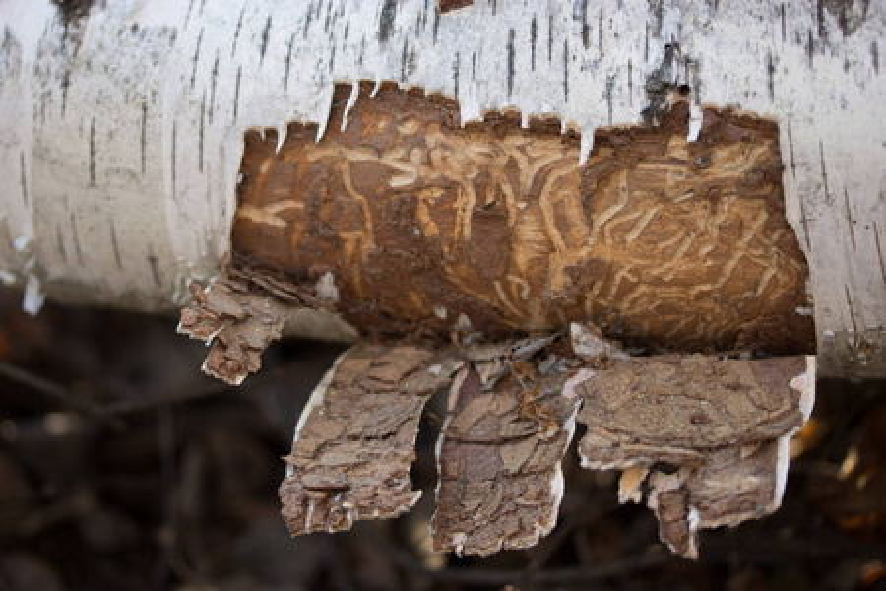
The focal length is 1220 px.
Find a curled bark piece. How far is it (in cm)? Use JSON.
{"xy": [697, 436], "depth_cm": 55.3}
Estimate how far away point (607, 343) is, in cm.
60.7
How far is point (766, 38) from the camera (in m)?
0.558
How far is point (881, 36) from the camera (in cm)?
55.3
